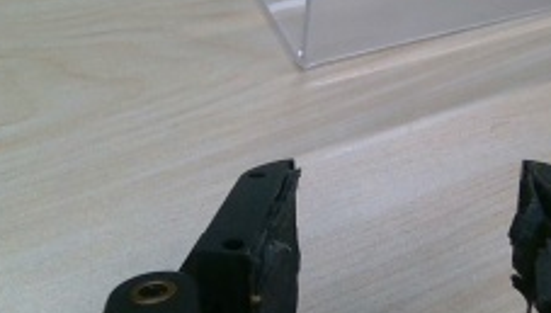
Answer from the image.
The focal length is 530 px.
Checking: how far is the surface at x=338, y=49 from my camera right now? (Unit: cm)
Close to 17.9 centimeters.
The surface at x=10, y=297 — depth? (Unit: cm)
It's about 13.8 centimeters away.
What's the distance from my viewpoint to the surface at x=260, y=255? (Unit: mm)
I'd estimate 76 millimeters.
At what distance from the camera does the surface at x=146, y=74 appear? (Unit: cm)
That's 18.3 centimeters.
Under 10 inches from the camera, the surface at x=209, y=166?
Yes
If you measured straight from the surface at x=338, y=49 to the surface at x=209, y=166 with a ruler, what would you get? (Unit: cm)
They're about 5.9 centimeters apart.
